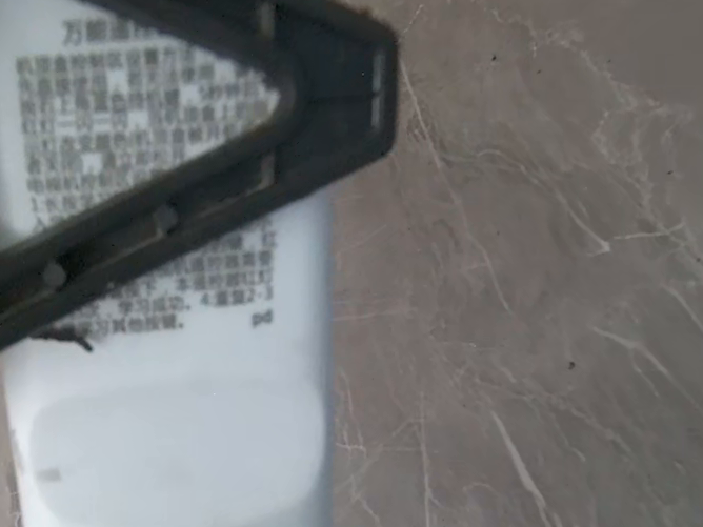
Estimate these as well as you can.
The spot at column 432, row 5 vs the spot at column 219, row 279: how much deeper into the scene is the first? 10 inches
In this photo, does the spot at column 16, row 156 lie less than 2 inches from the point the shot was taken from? no
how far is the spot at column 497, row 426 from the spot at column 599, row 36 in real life 6 inches
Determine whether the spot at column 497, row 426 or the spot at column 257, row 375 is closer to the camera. the spot at column 257, row 375
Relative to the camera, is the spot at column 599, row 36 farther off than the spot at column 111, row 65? yes
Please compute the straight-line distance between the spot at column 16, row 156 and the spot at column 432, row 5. 11 inches
